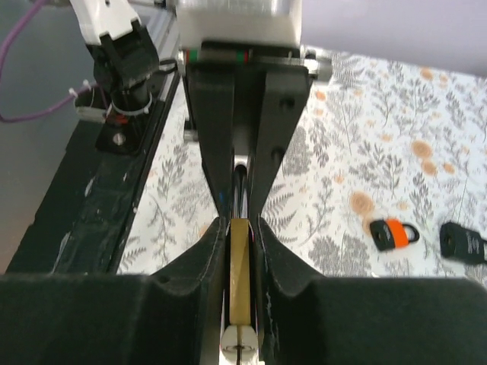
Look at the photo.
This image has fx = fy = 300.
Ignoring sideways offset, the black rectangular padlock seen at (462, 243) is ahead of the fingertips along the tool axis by 13 cm.
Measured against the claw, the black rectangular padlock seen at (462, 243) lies right.
